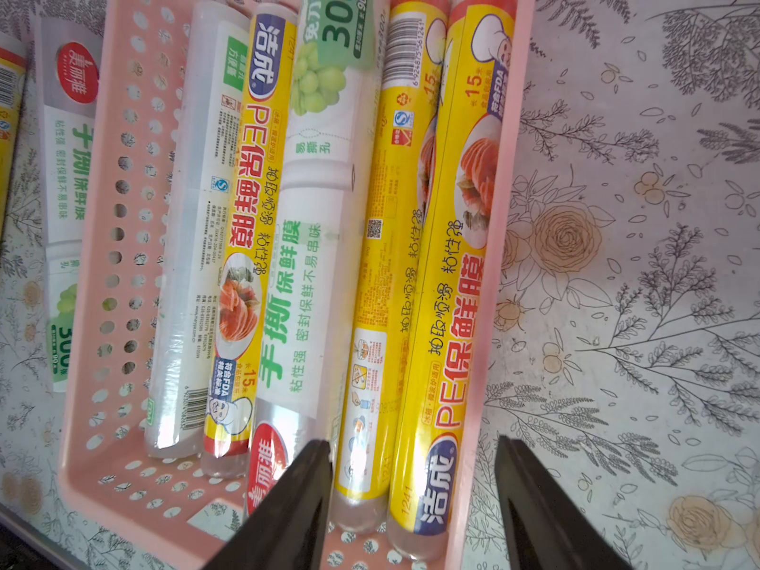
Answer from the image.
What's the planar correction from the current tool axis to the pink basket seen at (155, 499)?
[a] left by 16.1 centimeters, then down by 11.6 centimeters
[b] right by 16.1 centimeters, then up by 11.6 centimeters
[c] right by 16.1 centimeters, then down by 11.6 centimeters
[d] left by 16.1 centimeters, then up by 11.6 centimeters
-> a
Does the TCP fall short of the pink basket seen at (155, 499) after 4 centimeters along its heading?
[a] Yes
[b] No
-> a
